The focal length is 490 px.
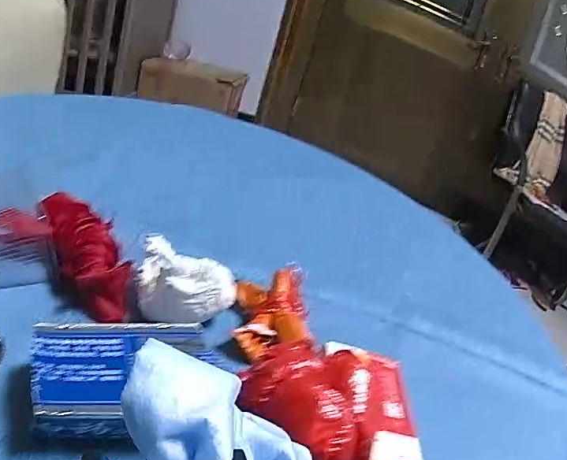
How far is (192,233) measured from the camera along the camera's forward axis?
1.339ft

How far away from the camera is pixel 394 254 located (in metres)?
0.511

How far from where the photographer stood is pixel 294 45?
249.4cm

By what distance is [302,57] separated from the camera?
253.2cm

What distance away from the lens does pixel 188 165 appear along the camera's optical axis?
0.541 meters

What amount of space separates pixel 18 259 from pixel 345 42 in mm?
2502

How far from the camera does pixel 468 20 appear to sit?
235.3 cm

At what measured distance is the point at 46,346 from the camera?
19.8cm

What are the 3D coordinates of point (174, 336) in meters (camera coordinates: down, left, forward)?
(0.053, 0.054, 0.234)

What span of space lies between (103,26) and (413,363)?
1990 millimetres

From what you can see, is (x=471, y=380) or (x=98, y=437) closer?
(x=98, y=437)

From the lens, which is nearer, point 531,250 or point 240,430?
point 240,430

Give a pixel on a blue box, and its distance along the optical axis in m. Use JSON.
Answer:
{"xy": [80, 383], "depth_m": 0.188}

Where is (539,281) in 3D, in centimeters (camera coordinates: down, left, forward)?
(20.0, -148.6, 250.9)

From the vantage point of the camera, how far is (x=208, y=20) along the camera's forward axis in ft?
8.090

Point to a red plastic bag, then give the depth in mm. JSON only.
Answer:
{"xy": [317, 400], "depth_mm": 177}

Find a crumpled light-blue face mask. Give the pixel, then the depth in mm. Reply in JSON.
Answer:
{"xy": [183, 424], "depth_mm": 104}

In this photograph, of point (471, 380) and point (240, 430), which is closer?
point (240, 430)

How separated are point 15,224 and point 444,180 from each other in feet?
8.916

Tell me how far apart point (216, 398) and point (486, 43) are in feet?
9.146

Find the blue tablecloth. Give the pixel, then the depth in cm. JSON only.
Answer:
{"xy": [355, 209], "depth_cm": 58.3}
